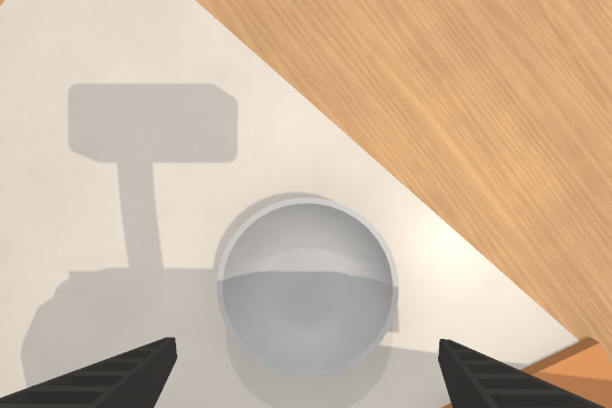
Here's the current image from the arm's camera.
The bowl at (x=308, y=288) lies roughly 0.072 meters from the fingertips.
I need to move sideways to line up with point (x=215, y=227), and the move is 0.058 meters left.
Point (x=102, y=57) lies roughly 0.198 meters from the fingertips.
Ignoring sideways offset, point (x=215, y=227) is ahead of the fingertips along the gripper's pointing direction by 0.083 meters.
